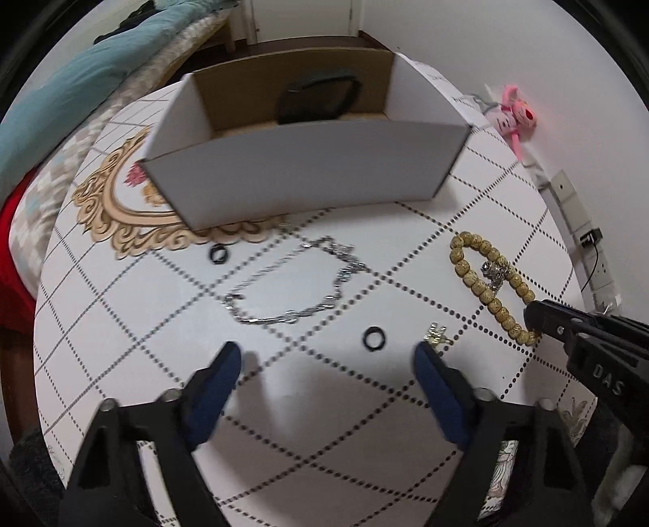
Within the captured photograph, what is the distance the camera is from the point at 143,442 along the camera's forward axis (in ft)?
0.328

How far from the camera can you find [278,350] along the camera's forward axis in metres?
0.129

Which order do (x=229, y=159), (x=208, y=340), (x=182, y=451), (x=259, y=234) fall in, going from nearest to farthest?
(x=182, y=451)
(x=229, y=159)
(x=208, y=340)
(x=259, y=234)

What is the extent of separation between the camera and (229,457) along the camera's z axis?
0.105 m

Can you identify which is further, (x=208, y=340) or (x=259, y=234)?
(x=259, y=234)

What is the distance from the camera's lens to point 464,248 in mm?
154

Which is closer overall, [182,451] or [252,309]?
[182,451]

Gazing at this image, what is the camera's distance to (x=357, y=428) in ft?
0.374

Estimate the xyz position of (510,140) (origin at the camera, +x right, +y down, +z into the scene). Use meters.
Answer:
(0.569, -0.415, 0.525)

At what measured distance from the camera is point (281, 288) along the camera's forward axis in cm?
14.1

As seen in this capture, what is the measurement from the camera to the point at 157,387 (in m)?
0.116

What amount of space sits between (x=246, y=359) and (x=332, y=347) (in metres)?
0.048

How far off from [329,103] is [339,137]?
3.68 inches

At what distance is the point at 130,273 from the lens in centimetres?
14.2

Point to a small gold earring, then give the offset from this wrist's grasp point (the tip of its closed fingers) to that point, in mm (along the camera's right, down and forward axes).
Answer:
[436,334], offset (64, 0, 2)

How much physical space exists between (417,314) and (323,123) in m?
0.113

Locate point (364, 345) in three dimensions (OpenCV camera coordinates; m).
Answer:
(0.021, 0.038, 0.130)

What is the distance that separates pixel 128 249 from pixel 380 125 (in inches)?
7.58

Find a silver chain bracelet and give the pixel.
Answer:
[292,284]

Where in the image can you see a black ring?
(373, 337)
